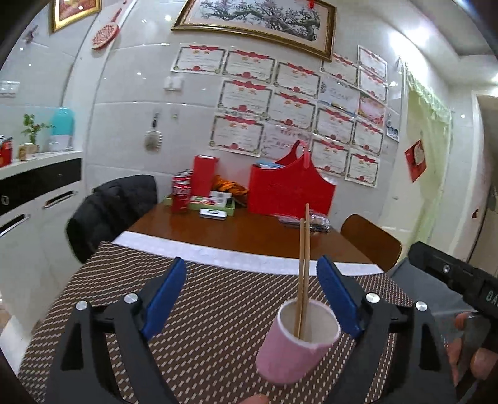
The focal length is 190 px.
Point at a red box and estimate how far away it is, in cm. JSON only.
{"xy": [204, 164], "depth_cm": 83.9}
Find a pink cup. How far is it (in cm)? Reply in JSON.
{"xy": [284, 359], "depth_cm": 16.3}
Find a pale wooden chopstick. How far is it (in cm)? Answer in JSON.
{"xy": [299, 307], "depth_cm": 20.5}
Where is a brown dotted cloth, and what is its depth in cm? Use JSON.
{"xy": [204, 352], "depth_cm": 21.1}
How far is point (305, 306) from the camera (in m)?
0.21
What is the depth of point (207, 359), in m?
0.20
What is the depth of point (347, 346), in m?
0.24
